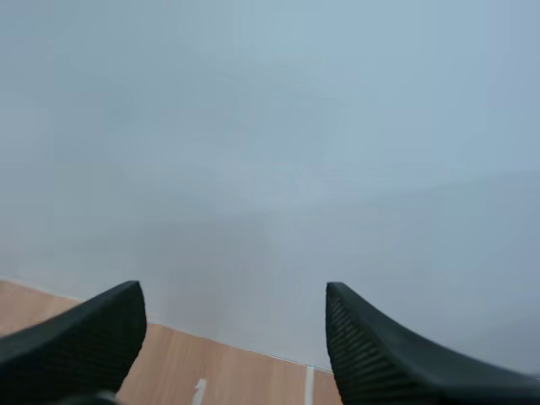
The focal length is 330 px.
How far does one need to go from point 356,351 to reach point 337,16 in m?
0.17

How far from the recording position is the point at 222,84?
8.62 inches

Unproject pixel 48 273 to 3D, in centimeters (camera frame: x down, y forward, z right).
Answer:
(9.5, 45.3, -31.3)

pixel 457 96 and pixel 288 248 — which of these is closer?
pixel 457 96

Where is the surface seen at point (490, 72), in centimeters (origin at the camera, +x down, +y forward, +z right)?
(-7.8, 19.1, 12.9)

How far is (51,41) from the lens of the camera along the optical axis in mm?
213

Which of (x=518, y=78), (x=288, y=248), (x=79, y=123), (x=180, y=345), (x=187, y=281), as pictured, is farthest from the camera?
(x=180, y=345)

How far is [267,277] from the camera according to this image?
370mm

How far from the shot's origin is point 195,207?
1.010ft

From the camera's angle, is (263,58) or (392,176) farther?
(392,176)

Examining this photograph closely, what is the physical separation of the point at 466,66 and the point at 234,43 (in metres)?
0.14

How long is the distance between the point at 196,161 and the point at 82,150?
101 mm

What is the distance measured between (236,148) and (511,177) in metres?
0.20

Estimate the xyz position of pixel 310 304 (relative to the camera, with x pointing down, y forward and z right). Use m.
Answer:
(0.120, 0.397, 0.046)

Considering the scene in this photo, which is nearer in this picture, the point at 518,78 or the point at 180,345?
the point at 518,78

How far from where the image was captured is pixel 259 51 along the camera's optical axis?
20.1 cm

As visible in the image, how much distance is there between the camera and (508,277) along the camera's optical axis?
1.020ft

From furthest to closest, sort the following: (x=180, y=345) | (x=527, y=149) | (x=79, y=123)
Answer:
1. (x=180, y=345)
2. (x=79, y=123)
3. (x=527, y=149)

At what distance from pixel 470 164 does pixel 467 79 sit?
0.215 feet

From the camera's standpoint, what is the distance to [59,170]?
0.980 feet

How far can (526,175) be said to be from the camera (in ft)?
0.77

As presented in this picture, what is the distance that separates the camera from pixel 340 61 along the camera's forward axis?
0.20m

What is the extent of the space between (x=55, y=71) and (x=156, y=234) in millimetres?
174
